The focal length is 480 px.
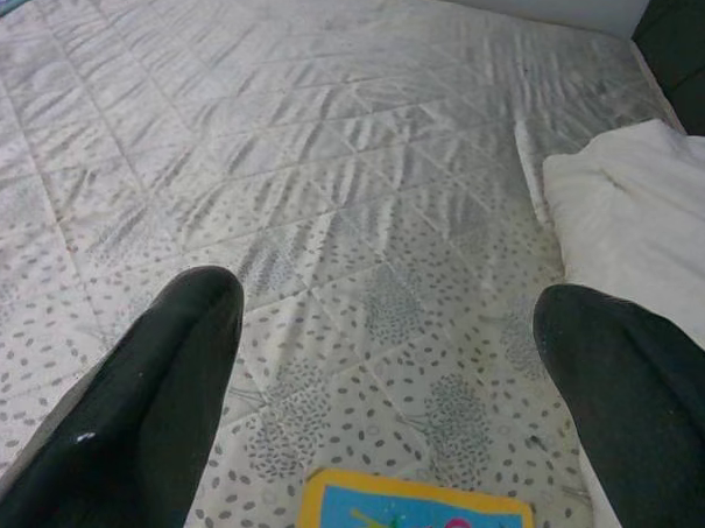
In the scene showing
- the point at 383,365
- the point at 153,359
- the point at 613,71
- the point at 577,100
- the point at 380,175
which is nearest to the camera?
the point at 153,359

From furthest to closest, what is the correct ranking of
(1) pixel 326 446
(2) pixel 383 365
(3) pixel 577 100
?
(3) pixel 577 100
(2) pixel 383 365
(1) pixel 326 446

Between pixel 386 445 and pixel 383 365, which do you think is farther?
pixel 383 365

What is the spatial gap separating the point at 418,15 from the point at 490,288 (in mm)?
800

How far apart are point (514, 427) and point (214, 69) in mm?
706

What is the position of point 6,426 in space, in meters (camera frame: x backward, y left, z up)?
(-0.379, 0.275, -0.129)

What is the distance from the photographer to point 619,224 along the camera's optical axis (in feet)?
1.55

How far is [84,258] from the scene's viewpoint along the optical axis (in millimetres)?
499

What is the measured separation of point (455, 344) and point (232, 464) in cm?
24.5

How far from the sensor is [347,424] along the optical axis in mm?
413

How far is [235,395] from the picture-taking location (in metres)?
0.42

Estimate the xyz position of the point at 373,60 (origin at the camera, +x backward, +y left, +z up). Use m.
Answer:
(-0.900, -0.040, 0.389)

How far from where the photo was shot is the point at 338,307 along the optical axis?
499 millimetres

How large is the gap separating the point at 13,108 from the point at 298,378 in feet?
1.87

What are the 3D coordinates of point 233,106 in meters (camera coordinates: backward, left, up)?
(-0.723, 0.181, 0.240)

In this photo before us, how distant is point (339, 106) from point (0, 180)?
47.1 cm

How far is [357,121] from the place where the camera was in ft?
2.45

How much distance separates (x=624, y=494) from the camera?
0.07m

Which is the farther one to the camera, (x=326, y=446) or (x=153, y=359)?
(x=326, y=446)

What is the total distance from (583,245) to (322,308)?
0.934 ft

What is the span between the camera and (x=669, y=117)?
35.20 inches

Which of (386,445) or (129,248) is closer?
(386,445)

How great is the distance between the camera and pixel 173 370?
6.8cm
